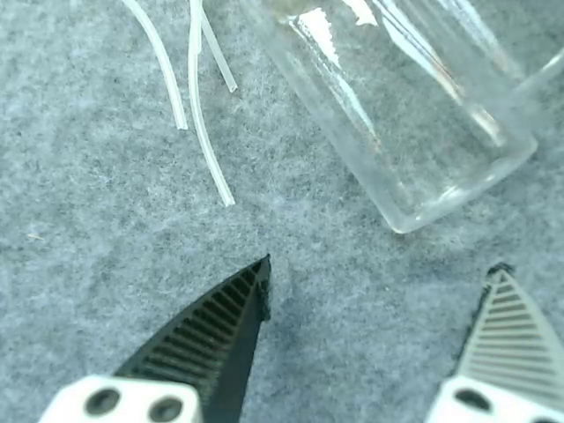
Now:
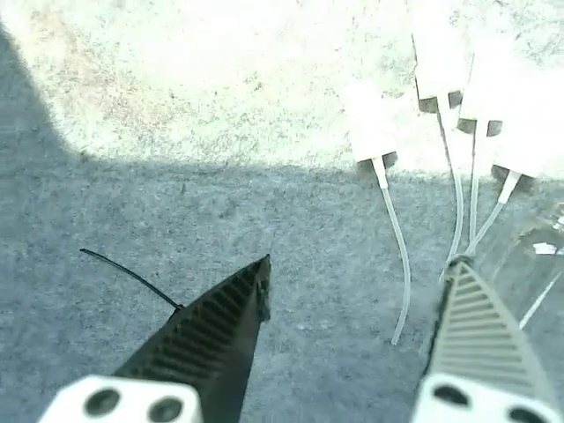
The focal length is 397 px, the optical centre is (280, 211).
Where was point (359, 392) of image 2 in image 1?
[115, 333]
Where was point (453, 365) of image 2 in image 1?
on the gripper
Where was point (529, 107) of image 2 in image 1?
out of view
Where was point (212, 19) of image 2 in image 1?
out of view
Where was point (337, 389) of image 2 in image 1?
[79, 341]
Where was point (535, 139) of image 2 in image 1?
out of view
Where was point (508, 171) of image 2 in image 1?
out of view
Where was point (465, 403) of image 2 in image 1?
on the gripper
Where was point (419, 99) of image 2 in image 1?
out of view
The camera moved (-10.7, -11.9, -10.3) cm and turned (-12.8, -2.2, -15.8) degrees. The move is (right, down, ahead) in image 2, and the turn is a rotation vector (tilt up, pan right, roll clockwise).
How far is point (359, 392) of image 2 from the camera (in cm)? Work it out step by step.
In image 1: (115, 333)
Lens distortion: small
With the camera's turn undone = (115, 333) rotated by (12.8, 2.2, 15.8) degrees = (123, 196)
Parallax in x = 123 − 359 = -236 px
Pixels from centre = 123 − 280 = -157 px
Depth = (focal length × move right − pixels from centre × move ahead) / parallax = (397 × (-10.7) − (-157) × (-10.3)) / (-236) = (-4247.9 − 1617.1) / (-236) = -5865 / (-236) = 24.9 cm
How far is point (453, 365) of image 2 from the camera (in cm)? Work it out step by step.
In image 1: it moves with the camera, so can't triangulate
Depth ≈ 8.4 cm
